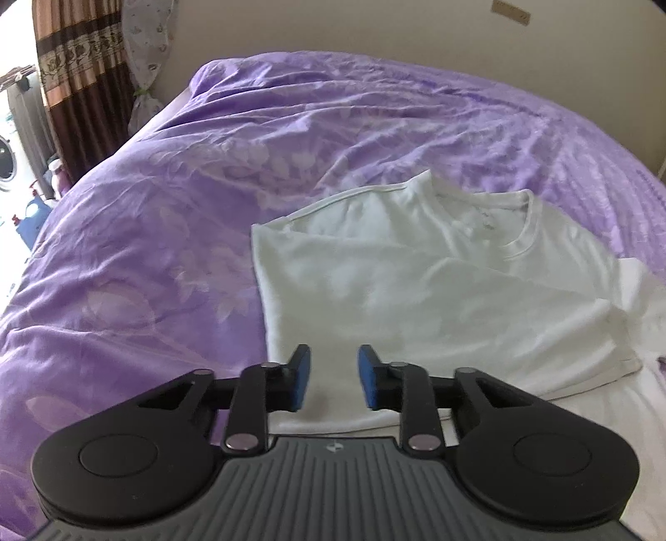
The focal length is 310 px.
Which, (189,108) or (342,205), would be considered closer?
(342,205)

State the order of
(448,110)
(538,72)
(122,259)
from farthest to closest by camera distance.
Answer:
(538,72)
(448,110)
(122,259)

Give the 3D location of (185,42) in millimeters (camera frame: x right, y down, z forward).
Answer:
(-864, -1356, 1243)

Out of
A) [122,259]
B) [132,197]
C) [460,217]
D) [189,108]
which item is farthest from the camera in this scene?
[189,108]

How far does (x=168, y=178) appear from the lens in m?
0.311

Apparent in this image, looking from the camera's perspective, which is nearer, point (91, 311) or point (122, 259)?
point (91, 311)

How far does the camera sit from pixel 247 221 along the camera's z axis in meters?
0.320

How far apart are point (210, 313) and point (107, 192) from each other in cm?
21.3

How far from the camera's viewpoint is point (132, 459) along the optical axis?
0.046 metres

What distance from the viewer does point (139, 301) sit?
0.752ft

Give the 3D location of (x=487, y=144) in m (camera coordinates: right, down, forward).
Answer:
(0.299, -0.263, 0.516)

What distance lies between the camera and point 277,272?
0.928 ft

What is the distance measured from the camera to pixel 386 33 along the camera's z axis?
1.280m

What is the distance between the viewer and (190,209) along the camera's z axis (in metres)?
0.302

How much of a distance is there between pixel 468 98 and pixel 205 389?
0.948 meters

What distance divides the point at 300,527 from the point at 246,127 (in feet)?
1.550

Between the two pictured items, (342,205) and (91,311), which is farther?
(342,205)

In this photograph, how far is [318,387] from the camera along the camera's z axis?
0.211m

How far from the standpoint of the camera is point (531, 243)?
345 mm

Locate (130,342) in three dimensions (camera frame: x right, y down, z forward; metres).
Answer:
(-0.164, 0.052, 0.204)

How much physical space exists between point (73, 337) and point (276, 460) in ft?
0.786

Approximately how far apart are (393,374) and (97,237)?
1.026 feet

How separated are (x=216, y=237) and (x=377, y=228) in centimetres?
16.7
